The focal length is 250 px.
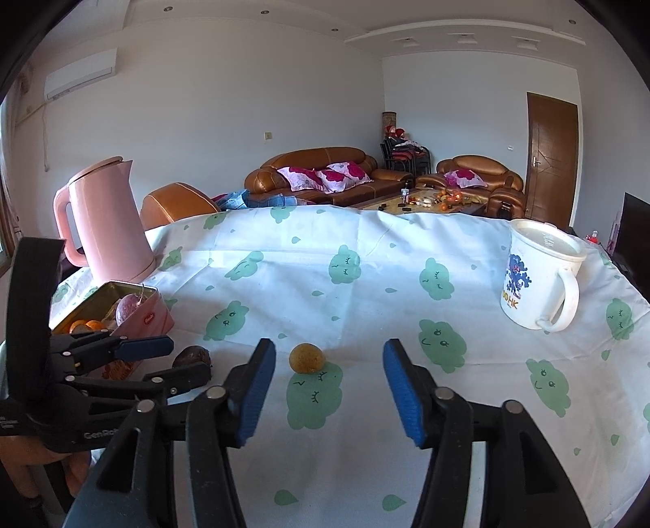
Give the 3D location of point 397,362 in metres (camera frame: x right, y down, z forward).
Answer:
(0.029, 0.035, 0.099)

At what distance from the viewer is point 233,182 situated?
8.079 feet

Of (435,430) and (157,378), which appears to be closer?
(435,430)

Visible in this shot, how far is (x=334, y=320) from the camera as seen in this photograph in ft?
0.812

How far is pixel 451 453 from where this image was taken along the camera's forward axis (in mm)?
49

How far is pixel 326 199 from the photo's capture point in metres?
2.253

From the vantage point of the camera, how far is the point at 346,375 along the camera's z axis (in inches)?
7.38

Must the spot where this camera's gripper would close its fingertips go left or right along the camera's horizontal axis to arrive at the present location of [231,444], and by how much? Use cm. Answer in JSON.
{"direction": "left", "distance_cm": 3.1}

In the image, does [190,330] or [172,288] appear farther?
[172,288]

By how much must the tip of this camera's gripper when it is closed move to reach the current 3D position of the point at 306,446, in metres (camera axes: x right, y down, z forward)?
(-0.015, 0.073, 0.008)

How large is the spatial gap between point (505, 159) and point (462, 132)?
2.673ft

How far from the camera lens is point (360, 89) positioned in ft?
10.590

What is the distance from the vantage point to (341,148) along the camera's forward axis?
313.6cm

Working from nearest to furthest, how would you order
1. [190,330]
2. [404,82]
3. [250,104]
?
[190,330], [250,104], [404,82]

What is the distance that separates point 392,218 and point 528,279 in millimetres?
211

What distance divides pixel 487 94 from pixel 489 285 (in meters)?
4.233

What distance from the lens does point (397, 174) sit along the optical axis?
3.201m

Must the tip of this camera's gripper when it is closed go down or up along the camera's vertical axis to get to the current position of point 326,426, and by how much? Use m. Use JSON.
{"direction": "down", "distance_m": 0.064}

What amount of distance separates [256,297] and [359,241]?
6.20 inches

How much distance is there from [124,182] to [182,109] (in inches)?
93.66

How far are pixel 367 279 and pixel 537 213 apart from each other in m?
4.118

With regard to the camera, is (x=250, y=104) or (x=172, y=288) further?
(x=250, y=104)

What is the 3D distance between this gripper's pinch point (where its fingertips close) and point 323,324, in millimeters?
114

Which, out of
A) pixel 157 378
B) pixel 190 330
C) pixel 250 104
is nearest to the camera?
pixel 157 378

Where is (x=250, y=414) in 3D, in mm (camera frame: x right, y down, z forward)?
(-27, 46, 74)

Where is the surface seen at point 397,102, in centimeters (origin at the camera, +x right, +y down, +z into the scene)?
(125.4, -319.4, 354.0)

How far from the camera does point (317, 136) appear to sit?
302.9cm
